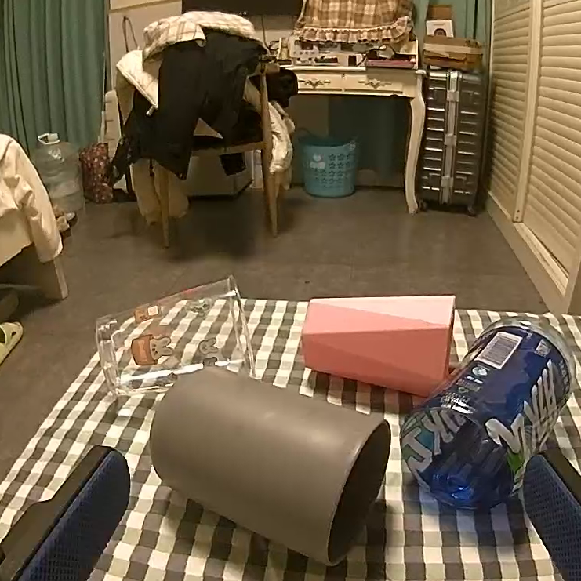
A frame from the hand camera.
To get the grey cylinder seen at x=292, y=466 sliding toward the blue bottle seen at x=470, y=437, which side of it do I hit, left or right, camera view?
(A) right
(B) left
B
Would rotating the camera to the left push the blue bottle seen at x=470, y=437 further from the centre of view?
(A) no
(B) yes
B
